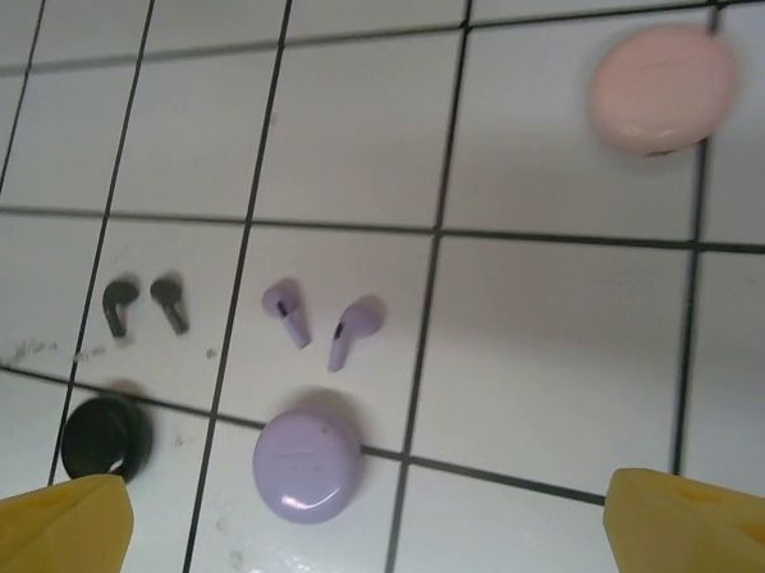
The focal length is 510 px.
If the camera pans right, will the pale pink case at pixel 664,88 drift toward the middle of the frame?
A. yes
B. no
A.

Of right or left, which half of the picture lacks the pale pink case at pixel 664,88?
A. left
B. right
A.

